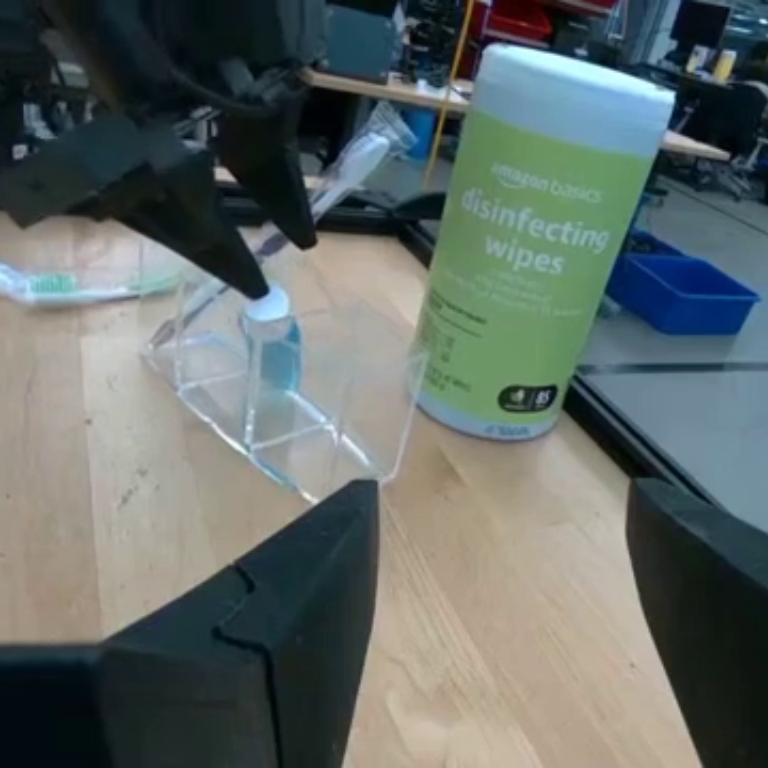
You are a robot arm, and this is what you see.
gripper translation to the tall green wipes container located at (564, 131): 5.1 centimeters right, then 5.5 centimeters up, then 25.9 centimeters forward
